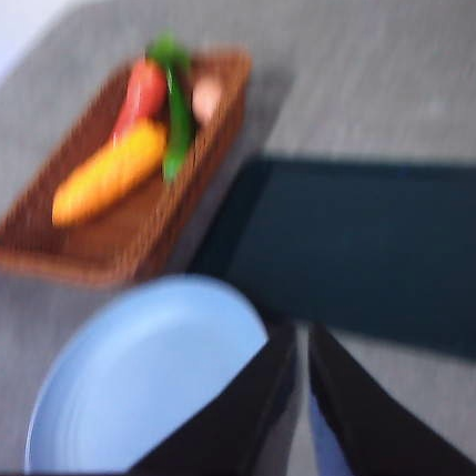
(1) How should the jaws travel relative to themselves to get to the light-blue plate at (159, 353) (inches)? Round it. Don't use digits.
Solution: Left by five inches, down by seven inches, forward by nine inches
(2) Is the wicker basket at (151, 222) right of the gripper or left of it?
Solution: Left
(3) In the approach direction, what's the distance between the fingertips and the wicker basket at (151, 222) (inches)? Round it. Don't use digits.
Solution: Eleven inches
